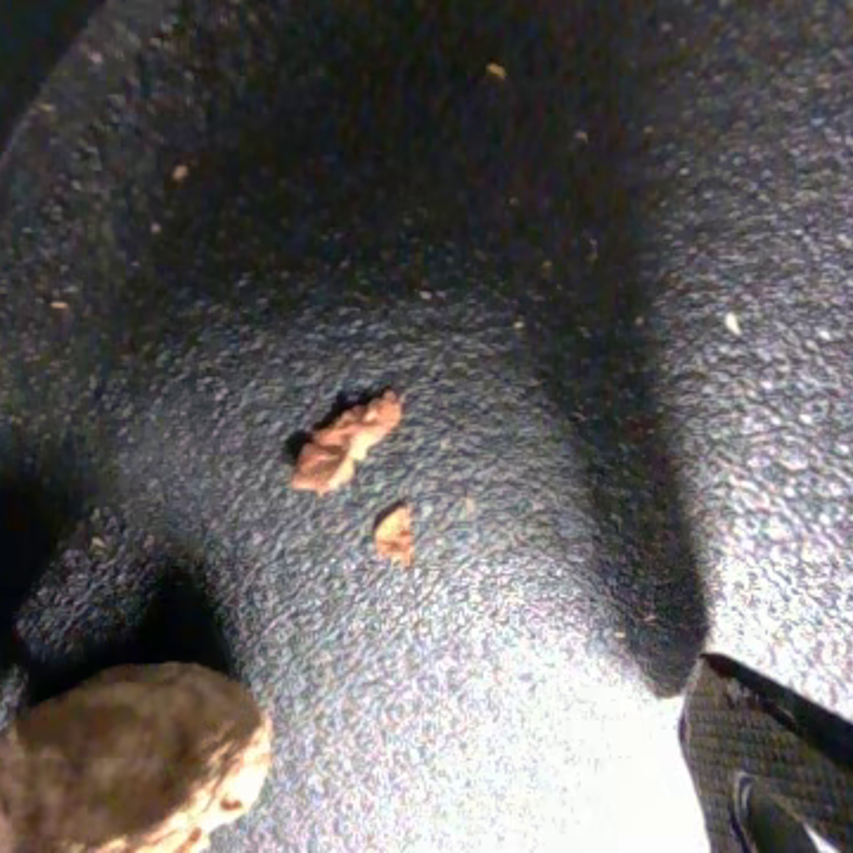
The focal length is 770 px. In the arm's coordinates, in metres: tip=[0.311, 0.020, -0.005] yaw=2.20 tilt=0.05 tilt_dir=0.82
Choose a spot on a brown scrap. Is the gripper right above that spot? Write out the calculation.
Brown scrap: pixel (340, 446)
Spot straight below the gripper: (313, 658)
Error right in the image ~ 0.003 m
Error up in the image ~ 0.031 m
Image right, in the arm's axes = (cos(yaw), sin(yaw)) = (cos(2.20), sin(2.20)) = (-0.589, 0.808)
Image up, in the arm's axes = (-sin(yaw), cos(yaw)) = (-0.808, -0.589)
Move = error right * image right + error up * image up = 0.003 * (-0.589, 0.808) + 0.031 * (-0.808, -0.589) = (-0.027, -0.016) m
New position = tip + move = (0.311, 0.020) + (-0.027, -0.016) = (0.284, 0.004) m
Length of the move = sqrt((-0.027)**2 + (-0.016)**2) = 0.031 m
Lined up (within 0.02 m)? 0.031 >= 0.02, so no
